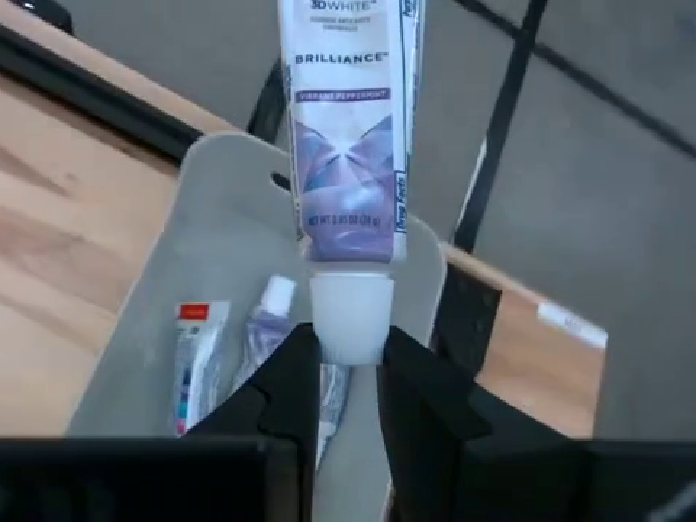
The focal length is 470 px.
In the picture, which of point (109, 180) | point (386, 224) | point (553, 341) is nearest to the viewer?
point (386, 224)

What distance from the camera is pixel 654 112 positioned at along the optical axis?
1.97 meters

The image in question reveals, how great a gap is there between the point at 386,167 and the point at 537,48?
1.98 metres

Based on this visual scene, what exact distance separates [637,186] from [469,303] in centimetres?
183.2

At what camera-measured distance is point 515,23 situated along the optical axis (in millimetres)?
1769

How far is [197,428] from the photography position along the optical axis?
2.38 inches

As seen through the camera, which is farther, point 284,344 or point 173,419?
point 173,419

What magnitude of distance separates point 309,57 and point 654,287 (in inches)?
78.50

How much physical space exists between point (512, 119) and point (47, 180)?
64.42 inches

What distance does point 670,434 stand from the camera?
1.63 metres

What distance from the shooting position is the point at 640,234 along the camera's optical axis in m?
1.79

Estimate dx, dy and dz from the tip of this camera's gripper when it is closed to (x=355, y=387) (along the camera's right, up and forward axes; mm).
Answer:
(4, -52, 156)

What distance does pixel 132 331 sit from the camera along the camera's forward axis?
0.25 meters

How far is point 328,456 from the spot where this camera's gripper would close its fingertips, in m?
0.17

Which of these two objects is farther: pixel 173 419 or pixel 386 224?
pixel 173 419

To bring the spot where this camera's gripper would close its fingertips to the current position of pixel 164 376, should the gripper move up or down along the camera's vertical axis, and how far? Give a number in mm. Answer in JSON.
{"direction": "down", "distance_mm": 45}

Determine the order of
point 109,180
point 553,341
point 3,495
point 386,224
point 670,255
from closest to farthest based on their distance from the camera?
point 3,495
point 386,224
point 109,180
point 553,341
point 670,255

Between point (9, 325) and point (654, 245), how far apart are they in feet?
6.67

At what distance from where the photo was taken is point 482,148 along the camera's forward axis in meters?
1.57

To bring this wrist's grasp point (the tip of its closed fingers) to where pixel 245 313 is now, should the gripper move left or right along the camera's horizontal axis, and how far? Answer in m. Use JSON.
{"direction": "left", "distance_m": 0.062}

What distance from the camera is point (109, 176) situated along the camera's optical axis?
0.27 m

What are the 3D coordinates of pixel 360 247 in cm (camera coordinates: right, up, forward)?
(0.2, 0.3, 8.8)

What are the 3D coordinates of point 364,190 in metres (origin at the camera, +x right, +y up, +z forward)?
(0.003, 0.013, 0.089)

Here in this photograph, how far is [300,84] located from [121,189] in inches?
8.46

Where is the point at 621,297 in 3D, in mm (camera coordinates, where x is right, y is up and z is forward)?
(922, -126, 1684)

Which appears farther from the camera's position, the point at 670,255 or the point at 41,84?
the point at 670,255

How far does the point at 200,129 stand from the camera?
28.5cm
